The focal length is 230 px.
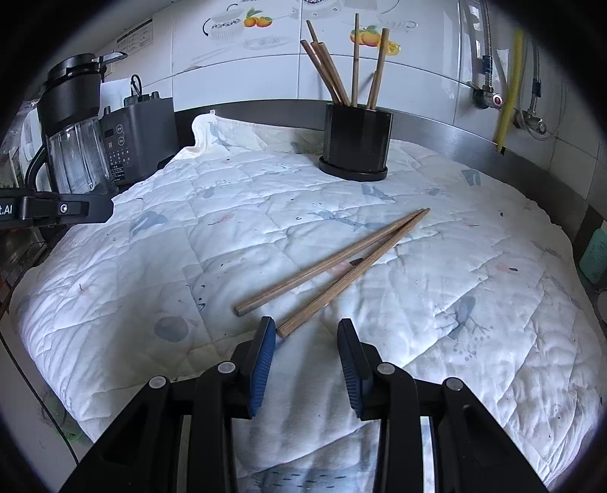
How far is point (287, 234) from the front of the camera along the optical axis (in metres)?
0.205

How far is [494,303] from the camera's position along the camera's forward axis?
14.1 centimetres

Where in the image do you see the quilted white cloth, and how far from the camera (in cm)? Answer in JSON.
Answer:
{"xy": [190, 234], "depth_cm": 20.1}

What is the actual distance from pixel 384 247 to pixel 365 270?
36mm

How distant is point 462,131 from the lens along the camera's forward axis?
336 millimetres

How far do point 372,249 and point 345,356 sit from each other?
4.45 inches

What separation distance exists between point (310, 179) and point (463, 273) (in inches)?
9.25

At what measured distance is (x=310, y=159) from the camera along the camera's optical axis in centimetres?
39.0

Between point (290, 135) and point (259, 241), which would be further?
point (290, 135)

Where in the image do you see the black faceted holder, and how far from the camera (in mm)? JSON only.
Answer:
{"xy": [359, 142], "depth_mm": 292}

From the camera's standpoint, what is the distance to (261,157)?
0.397 m

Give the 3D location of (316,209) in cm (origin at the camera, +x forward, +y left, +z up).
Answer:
(24.2, -1.3, 5.6)

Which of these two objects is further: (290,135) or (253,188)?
(290,135)

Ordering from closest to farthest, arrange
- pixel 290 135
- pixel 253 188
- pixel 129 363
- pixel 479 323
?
pixel 129 363 < pixel 479 323 < pixel 253 188 < pixel 290 135

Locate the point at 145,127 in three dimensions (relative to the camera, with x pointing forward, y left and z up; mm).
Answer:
(303, 297, 250)

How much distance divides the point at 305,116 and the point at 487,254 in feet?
1.307

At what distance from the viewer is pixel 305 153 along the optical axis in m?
0.424

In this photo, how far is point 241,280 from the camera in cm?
15.8

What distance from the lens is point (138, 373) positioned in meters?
0.096
